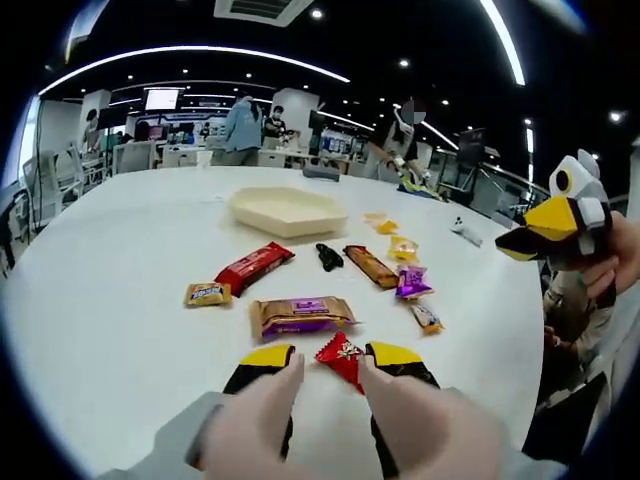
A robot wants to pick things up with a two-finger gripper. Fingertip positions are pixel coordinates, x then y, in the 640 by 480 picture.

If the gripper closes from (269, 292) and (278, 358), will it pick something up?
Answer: Yes

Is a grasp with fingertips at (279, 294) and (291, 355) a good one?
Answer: Yes

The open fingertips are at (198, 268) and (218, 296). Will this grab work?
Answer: No

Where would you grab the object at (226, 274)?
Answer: [[226, 259], [272, 293]]

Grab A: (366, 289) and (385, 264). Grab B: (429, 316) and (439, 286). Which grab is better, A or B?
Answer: A

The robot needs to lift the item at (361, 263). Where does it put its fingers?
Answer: [[391, 264], [428, 280]]

